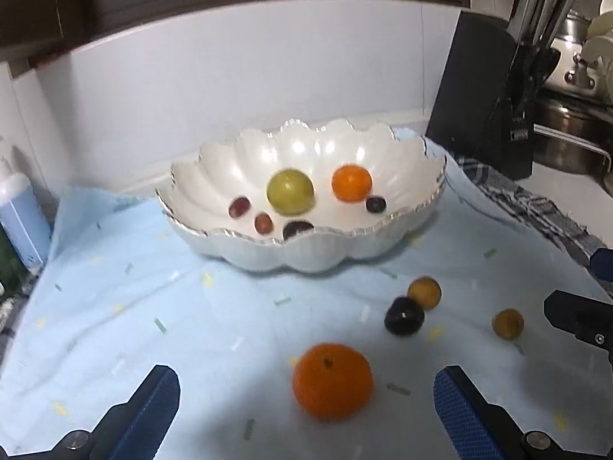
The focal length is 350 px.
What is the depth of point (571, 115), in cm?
37.0
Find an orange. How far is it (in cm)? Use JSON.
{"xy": [332, 380], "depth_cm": 17.8}
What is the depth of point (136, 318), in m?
0.27
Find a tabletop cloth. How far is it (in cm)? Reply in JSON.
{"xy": [140, 319], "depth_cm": 26.5}
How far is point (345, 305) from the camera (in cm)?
25.9
